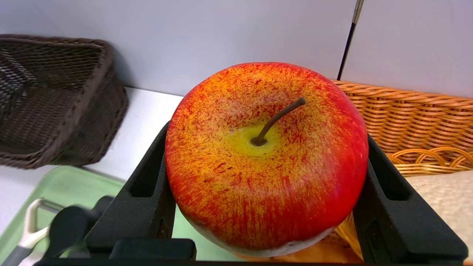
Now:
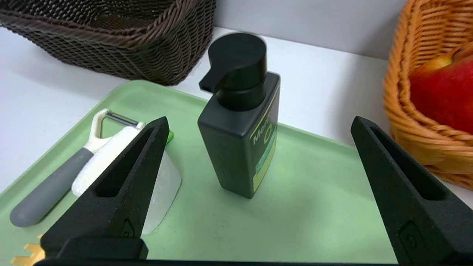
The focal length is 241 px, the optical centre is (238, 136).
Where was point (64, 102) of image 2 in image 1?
[3, 193]
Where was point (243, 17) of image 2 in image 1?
[151, 83]
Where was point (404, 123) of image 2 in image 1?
hidden
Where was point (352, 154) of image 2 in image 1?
hidden
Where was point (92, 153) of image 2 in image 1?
[25, 251]
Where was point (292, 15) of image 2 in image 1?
[188, 83]
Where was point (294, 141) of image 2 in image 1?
hidden
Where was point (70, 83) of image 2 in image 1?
[8, 170]
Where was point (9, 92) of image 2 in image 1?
out of view
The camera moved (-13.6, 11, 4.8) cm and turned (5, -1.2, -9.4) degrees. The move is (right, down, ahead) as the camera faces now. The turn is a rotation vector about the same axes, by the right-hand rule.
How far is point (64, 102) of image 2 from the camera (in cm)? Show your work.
Match in image 1: (3, 193)
Lens distortion: small
Without the rotation = (3, 193) rotated by (-5, 1.2, 9.4) degrees = (1, 175)
Disparity in y = 175 − 102 = 73 px
Pixels from centre = 175 − 136 = 39 px
Depth = (focal length × move down − pixels from centre × move ahead) / disparity = (241 × 11 − 39 × 4.8) / 73 = (2651 − 187.2) / 73 = 2463.8 / 73 = 33.8 cm
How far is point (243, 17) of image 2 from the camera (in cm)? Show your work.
Match in image 1: (151, 83)
Lens distortion: small
Without the rotation = (151, 83) rotated by (-5, 1.2, 9.4) degrees = (166, 92)
Disparity in x = 166 − 243 = -77 px
Pixels from centre = 166 − 238 = -72 px
Depth = (focal length × move right − pixels from centre × move ahead) / disparity = (241 × (-13.6) − (-72) × 4.8) / (-77) = (-3277.6 − (-345.6)) / (-77) = -2932 / (-77) = 38.1 cm
